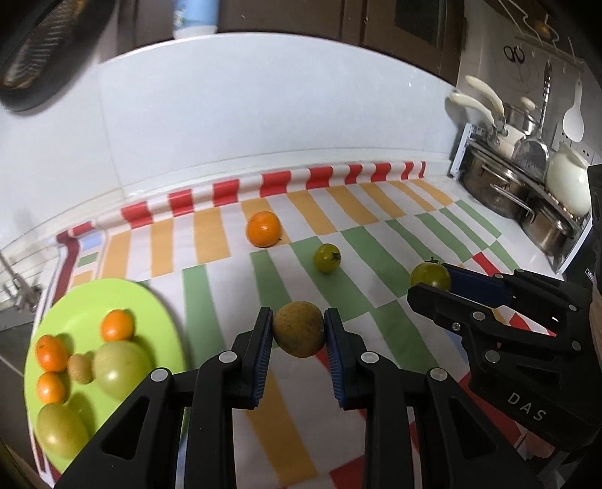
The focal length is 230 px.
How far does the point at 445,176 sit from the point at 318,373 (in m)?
0.594

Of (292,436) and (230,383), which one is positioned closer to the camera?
(230,383)

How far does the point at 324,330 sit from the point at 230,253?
170mm

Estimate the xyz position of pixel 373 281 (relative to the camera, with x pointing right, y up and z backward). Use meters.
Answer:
(0.079, -0.028, -0.235)

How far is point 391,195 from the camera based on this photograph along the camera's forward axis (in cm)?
38.0

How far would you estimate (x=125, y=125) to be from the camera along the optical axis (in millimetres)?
195

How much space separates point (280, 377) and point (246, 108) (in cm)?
31.0

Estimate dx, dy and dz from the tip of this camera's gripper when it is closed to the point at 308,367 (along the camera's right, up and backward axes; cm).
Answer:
(0.8, -5.4, -3.7)

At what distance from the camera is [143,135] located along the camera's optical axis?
0.219m

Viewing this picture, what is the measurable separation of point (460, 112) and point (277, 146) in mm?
488

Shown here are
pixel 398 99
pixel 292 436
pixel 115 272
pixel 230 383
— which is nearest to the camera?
pixel 230 383

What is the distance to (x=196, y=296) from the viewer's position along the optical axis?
0.208 metres

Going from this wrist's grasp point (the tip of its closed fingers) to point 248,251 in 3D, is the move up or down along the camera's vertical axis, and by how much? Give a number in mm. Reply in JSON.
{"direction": "up", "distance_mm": 40}

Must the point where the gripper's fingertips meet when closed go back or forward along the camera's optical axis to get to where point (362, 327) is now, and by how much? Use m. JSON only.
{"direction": "forward", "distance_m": 0.065}

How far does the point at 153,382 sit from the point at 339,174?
0.371 meters

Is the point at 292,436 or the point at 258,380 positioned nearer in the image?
the point at 258,380

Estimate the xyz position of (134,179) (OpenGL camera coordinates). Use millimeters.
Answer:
(-228, 106, -251)

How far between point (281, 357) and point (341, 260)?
129mm

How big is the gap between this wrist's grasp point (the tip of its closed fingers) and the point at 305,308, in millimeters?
21

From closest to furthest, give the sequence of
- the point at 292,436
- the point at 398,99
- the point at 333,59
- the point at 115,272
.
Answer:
the point at 292,436, the point at 115,272, the point at 333,59, the point at 398,99

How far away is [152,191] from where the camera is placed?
0.270 m

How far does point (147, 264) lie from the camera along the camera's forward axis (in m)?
0.231

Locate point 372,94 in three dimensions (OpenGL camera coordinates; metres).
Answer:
(0.124, 0.269, -0.305)

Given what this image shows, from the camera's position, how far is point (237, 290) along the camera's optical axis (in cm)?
21.7

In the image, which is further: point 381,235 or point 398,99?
point 398,99

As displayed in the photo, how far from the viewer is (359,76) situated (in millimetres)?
273

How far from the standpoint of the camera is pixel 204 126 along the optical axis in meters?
0.251
